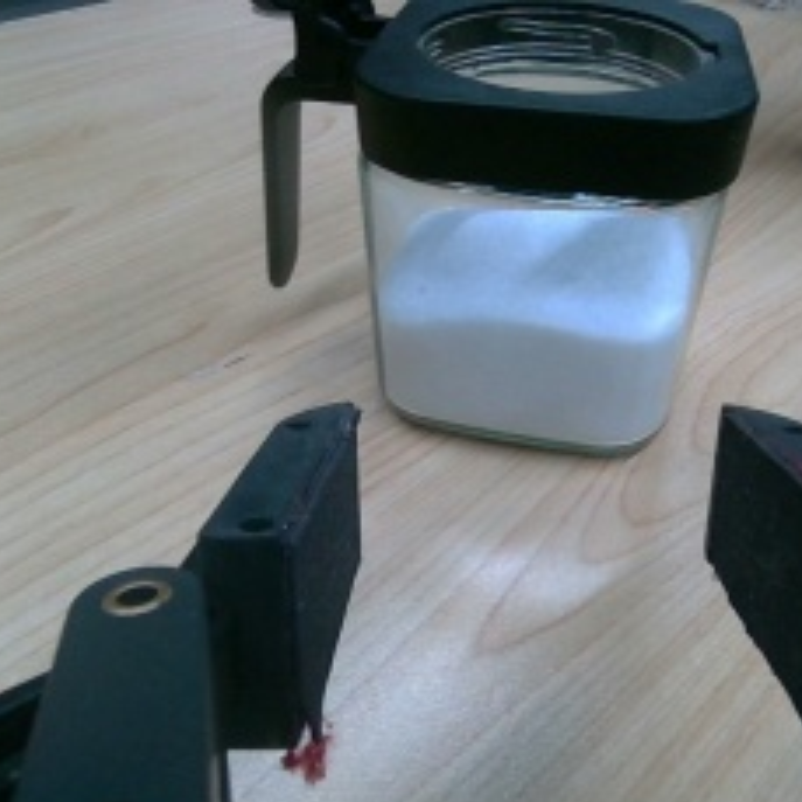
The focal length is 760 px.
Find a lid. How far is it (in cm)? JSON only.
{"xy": [569, 96], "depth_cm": 13.0}
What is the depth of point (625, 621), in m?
0.149
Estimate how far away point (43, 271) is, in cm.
23.8
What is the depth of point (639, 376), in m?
0.163
